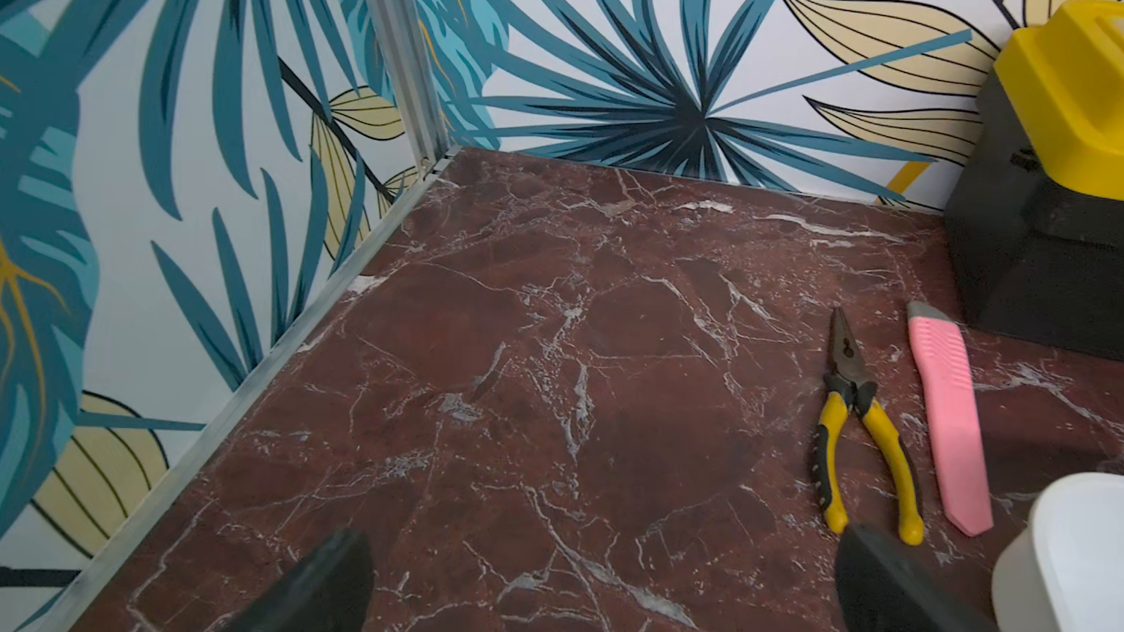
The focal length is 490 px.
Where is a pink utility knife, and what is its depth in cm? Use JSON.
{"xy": [937, 341], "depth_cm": 35.2}
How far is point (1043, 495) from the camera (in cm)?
22.9
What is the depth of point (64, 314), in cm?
28.6
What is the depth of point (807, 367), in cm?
35.6
